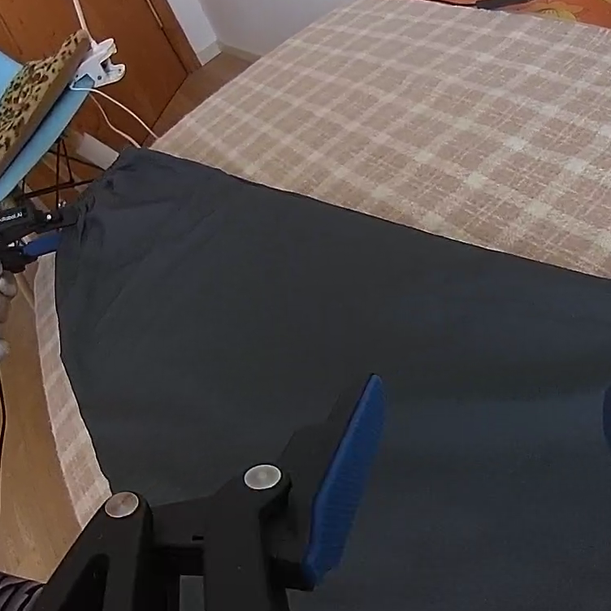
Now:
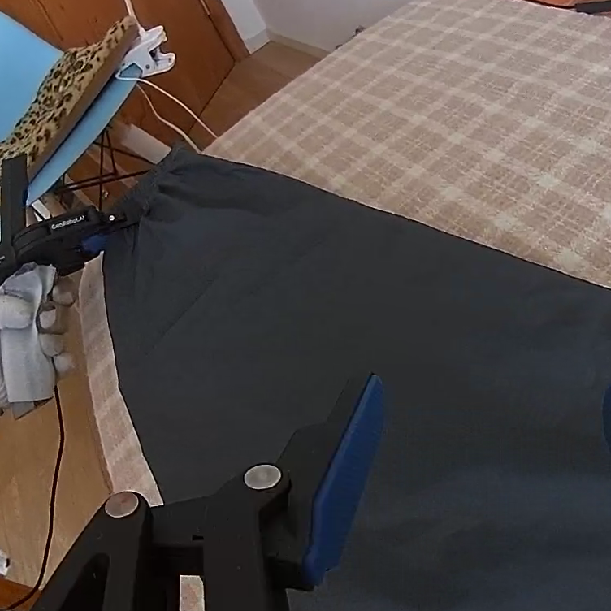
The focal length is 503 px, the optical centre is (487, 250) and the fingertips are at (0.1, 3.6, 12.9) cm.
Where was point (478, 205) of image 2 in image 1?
[362, 181]
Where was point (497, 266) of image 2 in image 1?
[367, 229]
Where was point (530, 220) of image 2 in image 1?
[402, 190]
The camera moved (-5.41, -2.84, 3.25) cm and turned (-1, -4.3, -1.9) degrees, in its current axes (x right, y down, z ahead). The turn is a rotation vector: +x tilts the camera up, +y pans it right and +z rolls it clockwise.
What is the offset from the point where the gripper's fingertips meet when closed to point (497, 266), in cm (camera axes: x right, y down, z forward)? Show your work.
Match in image 1: (367, 229)
Lens distortion: small
Corrected for the turn = (367, 229) rotated by (1, 4.3, 1.9) degrees = (407, 217)
Parallax in x = 407 - 497 = -90 px
Pixels from centre = 407 - 487 = -80 px
Depth = (focal length * move right - pixels from centre * move ahead) / parallax = (503 * (-5.41) - (-80) * 3.25) / (-90) = (-2721.23 - (-260)) / (-90) = -2461.23 / (-90) = 27.3 cm
Right of the camera = (x - centre x) * depth / focal length = (497 - 487) * 27.3 / 503 = 0.5 cm
Down from the camera = (y - centre y) * depth / focal length = (266 - 250) * 27.3 / 503 = 0.9 cm
From the fingertips = (right, down, depth) - fingertips = (0.5, 0.9, 27.3) - (0.1, 3.6, 12.9) = (0.4, -2.7, 14.4) cm
Between the fingers? no
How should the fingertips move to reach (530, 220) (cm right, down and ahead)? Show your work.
Match in image 1: (402, 190)
Lens distortion: small
Corrected for the turn = (402, 190) rotated by (1, 4.3, 1.9) degrees = (442, 180)
Parallax in x = 442 - 530 = -88 px
Pixels from centre = 442 - 487 = -45 px
Depth = (focal length * move right - pixels from centre * move ahead) / parallax = (503 * (-5.41) - (-45) * 3.25) / (-88) = (-2721.23 - (-146.25)) / (-88) = -2574.98 / (-88) = 29.3 cm
Right of the camera = (x - centre x) * depth / focal length = (530 - 487) * 29.3 / 503 = 2.5 cm
Down from the camera = (y - centre y) * depth / focal length = (220 - 250) * 29.3 / 503 = -1.7 cm
From the fingertips = (right, down, depth) - fingertips = (2.5, -1.7, 29.3) - (0.1, 3.6, 12.9) = (2.4, -5.3, 16.4) cm
Between the fingers? no
